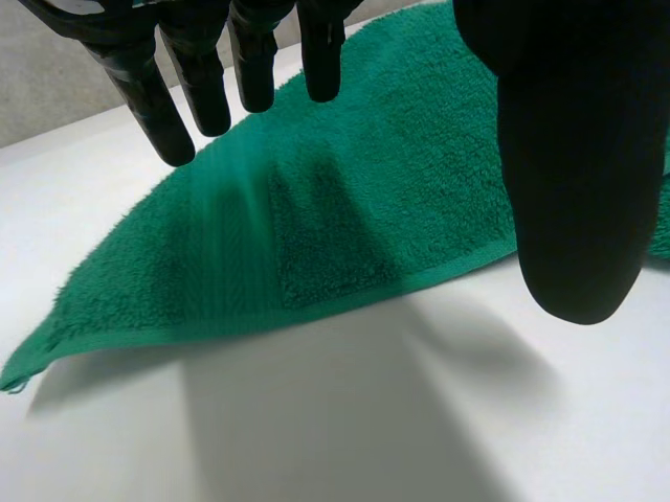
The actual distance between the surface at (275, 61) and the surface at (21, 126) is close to 38.9 cm.
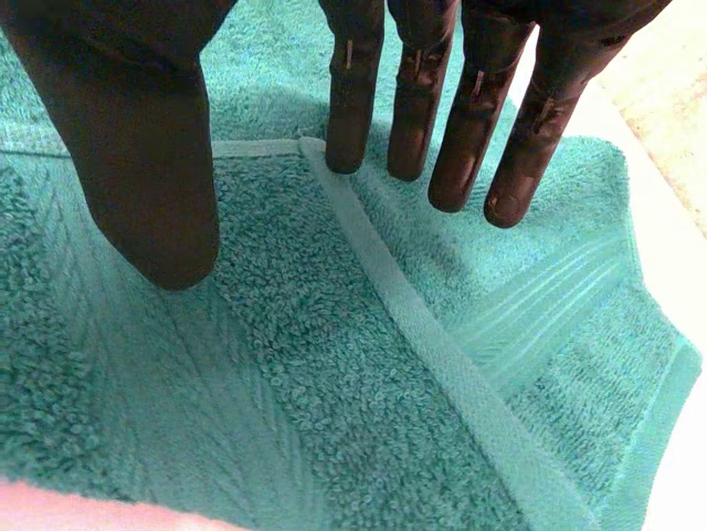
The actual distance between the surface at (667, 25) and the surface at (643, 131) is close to 11.5 cm.
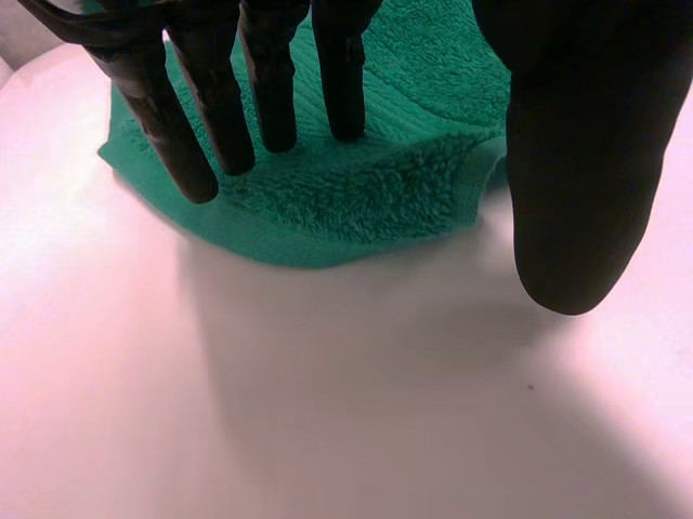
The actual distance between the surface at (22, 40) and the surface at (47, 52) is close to 3.4 cm.
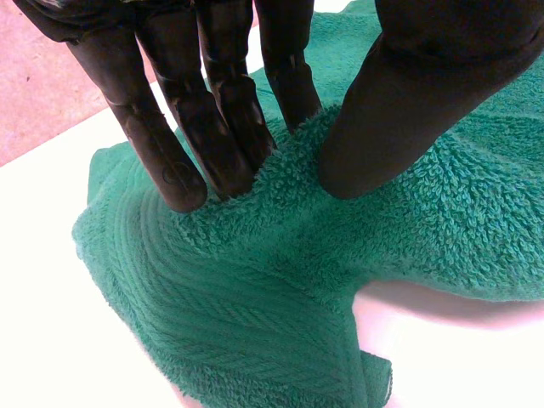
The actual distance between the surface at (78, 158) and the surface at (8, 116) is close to 16.9 cm.
